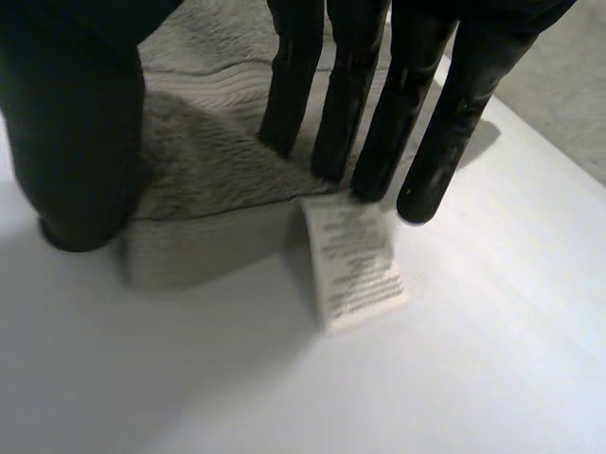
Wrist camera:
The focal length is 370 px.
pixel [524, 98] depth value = 0.62m
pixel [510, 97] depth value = 0.63m
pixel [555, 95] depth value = 0.59m
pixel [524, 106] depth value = 0.62m
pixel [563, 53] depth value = 0.57m
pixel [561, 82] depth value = 0.58m
